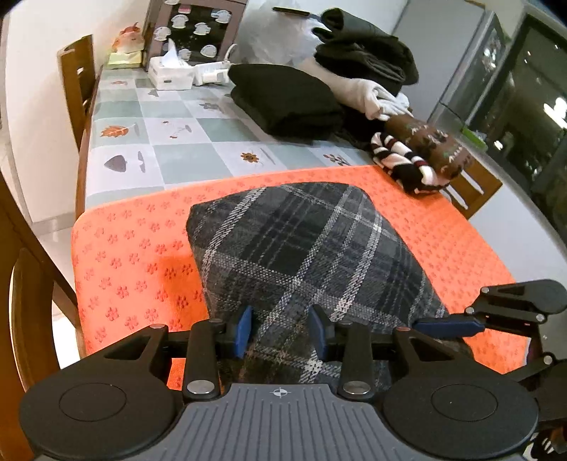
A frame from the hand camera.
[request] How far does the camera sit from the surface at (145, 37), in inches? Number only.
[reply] 21.5
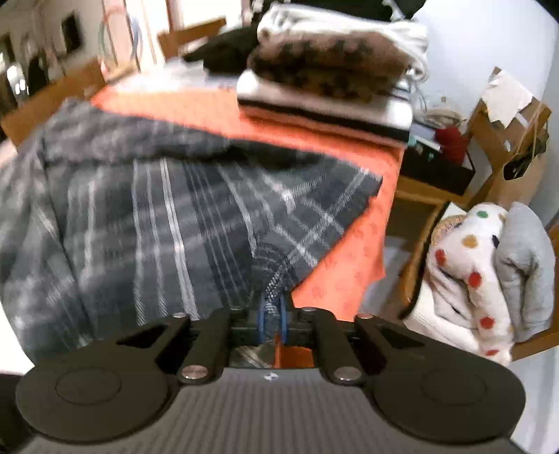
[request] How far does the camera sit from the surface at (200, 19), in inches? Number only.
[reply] 40.0
